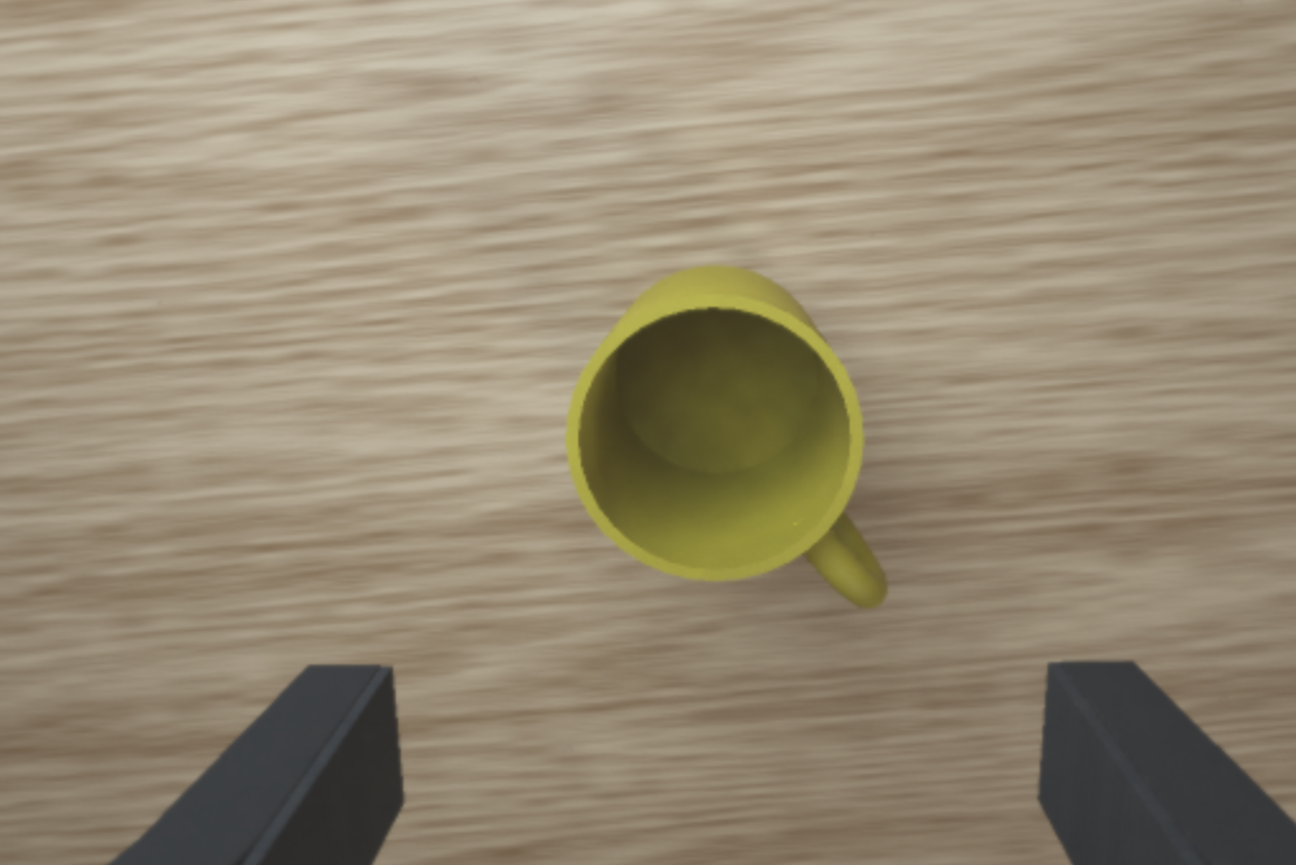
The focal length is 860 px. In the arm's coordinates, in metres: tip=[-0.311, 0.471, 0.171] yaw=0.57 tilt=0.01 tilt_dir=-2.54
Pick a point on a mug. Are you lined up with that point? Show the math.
Mug: pixel (721, 435)
Going straight down, the gripper lands at: (720, 397)
Offset right in the image ≈ 0.000 m
Offset up in the image ≈ -0.012 m
Image right, in the arm's axes = (cos(yaw), sin(yaw)) = (cos(0.57), sin(0.57)) = (0.842, 0.540)
Image up, in the arm's axes = (-sin(yaw), cos(yaw)) = (-0.540, 0.842)
Move = offset right × image right + offset up × image up = 0.000 × (0.842, 0.540) + (-0.012) × (-0.540, 0.842) = (0.006, -0.010) m
Goal = tip + move = (-0.311, 0.471) + (0.006, -0.010) = (-0.305, 0.461) m
Distance to move = √(0.006² + (-0.010)²) = 0.012 m
Lined up (within 0.02 m)? 0.012 < 0.02, so yes
